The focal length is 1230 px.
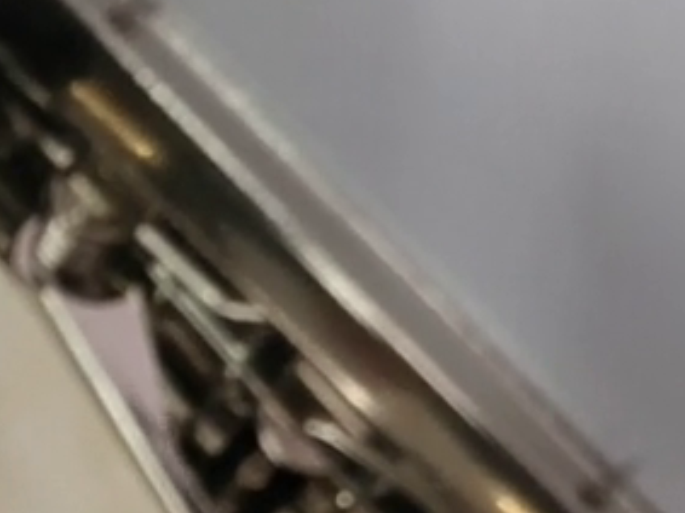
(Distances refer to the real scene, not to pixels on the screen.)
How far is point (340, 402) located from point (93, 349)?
0.073ft

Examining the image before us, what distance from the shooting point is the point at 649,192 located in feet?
0.271

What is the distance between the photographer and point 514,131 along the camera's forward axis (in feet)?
0.280

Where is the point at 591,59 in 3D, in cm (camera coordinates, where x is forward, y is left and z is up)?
(8.2, -1.7, 1.3)

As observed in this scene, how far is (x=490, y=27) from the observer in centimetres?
8.5

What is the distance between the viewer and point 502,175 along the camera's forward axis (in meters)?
0.087

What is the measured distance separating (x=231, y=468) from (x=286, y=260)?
0.060 ft

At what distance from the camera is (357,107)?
0.295 ft

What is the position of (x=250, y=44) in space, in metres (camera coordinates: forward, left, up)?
(0.092, 0.007, 0.016)

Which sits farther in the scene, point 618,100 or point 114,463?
point 114,463

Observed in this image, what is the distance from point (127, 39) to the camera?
0.094 m

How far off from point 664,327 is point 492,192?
1.6 centimetres

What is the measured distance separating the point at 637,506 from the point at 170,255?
0.040 m

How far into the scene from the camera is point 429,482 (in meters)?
0.093

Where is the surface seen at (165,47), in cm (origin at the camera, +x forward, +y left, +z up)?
(9.4, 1.4, 1.6)

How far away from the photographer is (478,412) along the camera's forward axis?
0.090 metres

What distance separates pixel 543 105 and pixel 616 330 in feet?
0.055

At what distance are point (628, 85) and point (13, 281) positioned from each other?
0.058 meters

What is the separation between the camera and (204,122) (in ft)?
0.305
